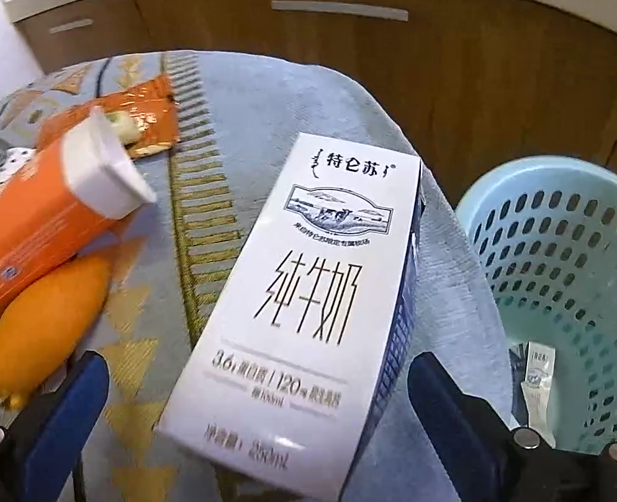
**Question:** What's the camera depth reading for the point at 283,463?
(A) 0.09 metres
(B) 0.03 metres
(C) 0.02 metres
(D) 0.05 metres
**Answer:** A

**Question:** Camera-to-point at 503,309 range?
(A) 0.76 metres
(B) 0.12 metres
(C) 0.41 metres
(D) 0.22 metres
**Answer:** C

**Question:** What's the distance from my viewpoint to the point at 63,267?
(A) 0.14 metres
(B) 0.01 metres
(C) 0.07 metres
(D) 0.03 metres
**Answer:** A

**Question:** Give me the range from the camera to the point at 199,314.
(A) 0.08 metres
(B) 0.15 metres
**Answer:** B

